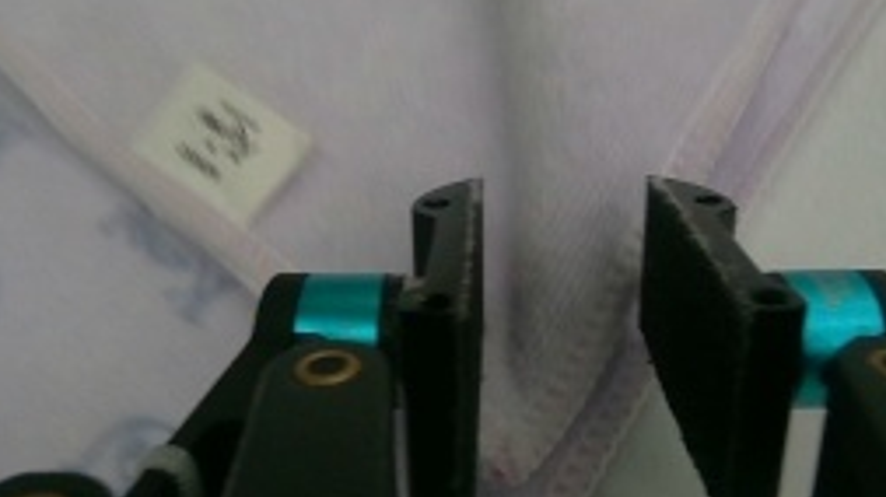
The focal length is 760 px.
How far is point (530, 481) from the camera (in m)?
0.096
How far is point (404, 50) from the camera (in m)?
0.148
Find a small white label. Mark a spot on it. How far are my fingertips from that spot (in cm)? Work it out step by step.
Where the fingertips would meet: at (546, 260), depth ≈ 11.2 cm
Small white label: at (222, 141), depth ≈ 13.9 cm
Ahead = object depth - fingertip depth = 13.9 - 11.2 = 2.7 cm
Right of the fingertips ≈ -5.7 cm
Down from the fingertips ≈ -2.0 cm
Total distance = √(ahead² + right² + down²) = √(2.7² + (-5.7)² + (-2.0)²) = 6.6 cm
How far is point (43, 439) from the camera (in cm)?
11.2
